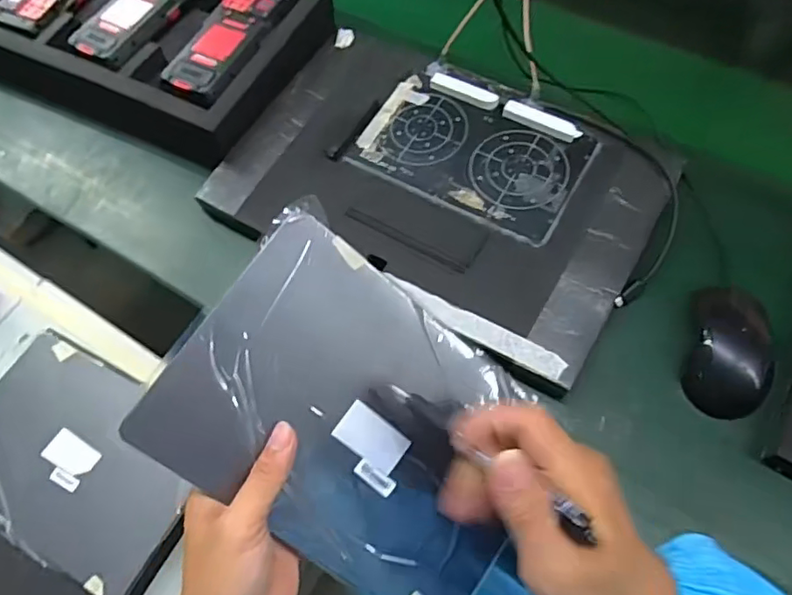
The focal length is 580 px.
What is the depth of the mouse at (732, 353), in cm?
47.8
